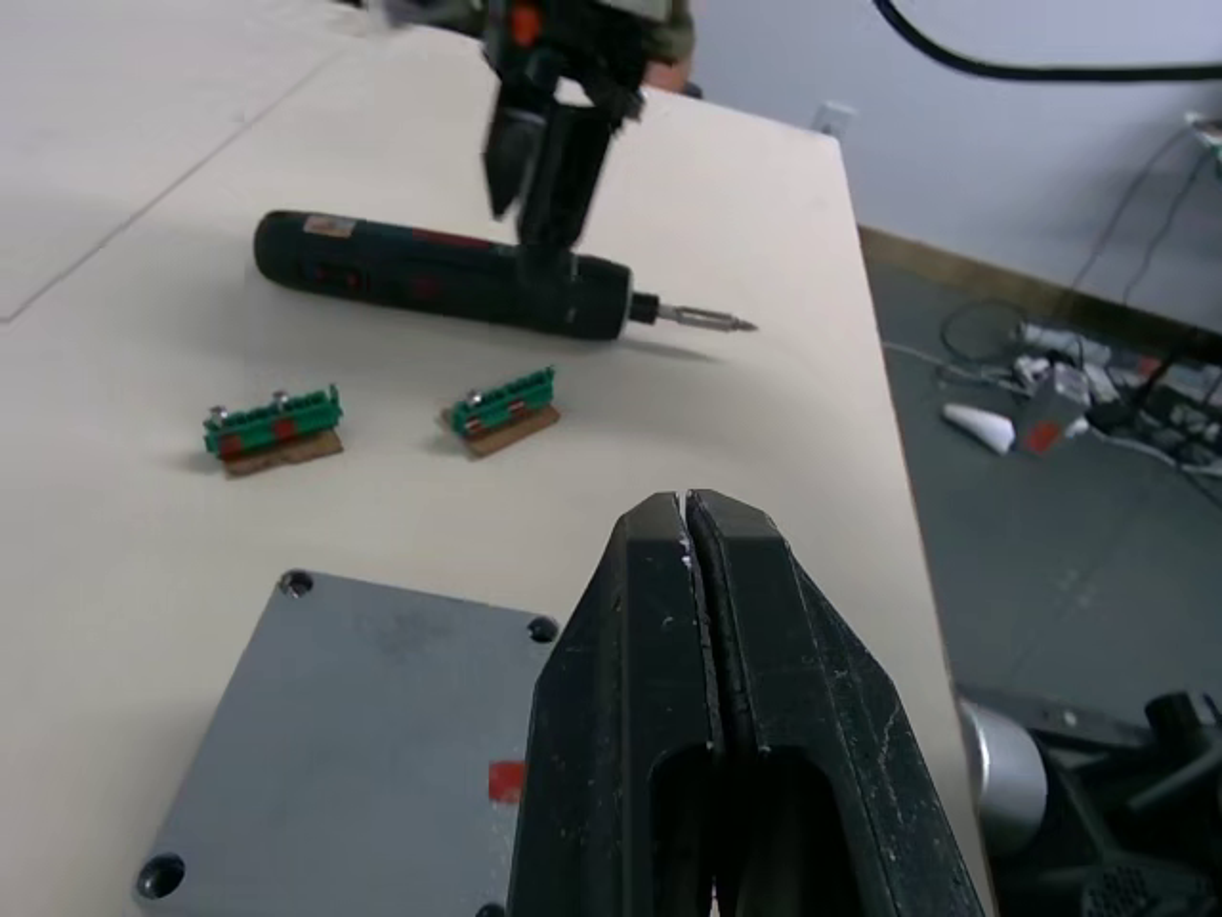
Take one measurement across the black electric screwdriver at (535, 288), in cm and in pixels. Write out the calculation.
Actual size: about 24.5 cm
Edges: (255, 243), (753, 324)
Size in pixels = sqrt((753 - 255)^2 + (324 - 243)^2) = 505 px
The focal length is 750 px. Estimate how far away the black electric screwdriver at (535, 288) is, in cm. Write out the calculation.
Depth = focal length * actual size / size in pixels = 750 * 24.5 / 505 = 36.4 cm
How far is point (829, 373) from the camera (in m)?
0.40
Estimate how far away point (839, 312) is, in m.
0.45
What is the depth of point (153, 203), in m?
0.38
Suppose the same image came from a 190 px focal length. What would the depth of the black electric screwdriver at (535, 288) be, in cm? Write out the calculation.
Depth = focal length * actual size / size in pixels = 190 * 24.5 / 505 = 9.2 cm
